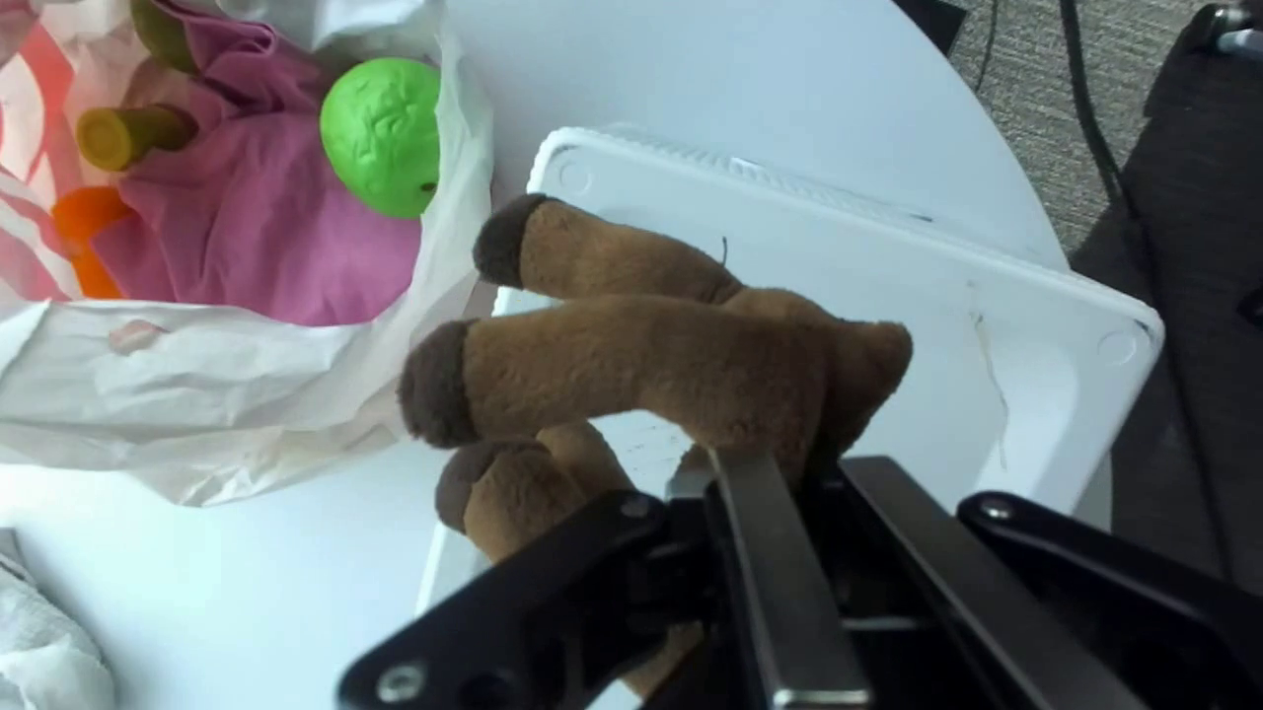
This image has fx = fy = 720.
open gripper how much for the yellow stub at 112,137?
To grasp the yellow stub at 112,137, the gripper must open about 3.3 cm.
